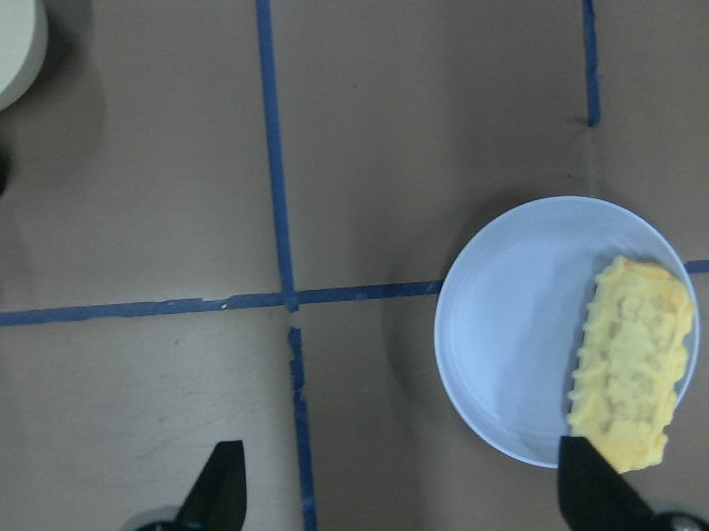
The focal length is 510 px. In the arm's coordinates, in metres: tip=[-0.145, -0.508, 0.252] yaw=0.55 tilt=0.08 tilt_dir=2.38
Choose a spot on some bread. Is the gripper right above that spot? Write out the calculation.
Bread: pixel (630, 360)
Going straight down, the gripper lands at: (379, 329)
Offset right in the picture ~ 0.183 m
Offset up in the picture ~ -0.019 m
Picture right, in the arm's axes = (cos(yaw), sin(yaw)) = (cos(0.55), sin(0.55)) = (0.853, 0.523)
Picture up, in the arm's axes = (-sin(yaw), cos(yaw)) = (-0.523, 0.853)
Move = offset right * picture right + offset up * picture up = 0.183 * (0.853, 0.523) + (-0.019) * (-0.523, 0.853) = (0.166, 0.080) m
New position = tip + move = (-0.145, -0.508) + (0.166, 0.080) = (0.021, -0.428) m
Length of the move = sqrt(0.166**2 + 0.080**2) = 0.184 m
Lined up (within 0.02 m)? 0.184 >= 0.02, so no
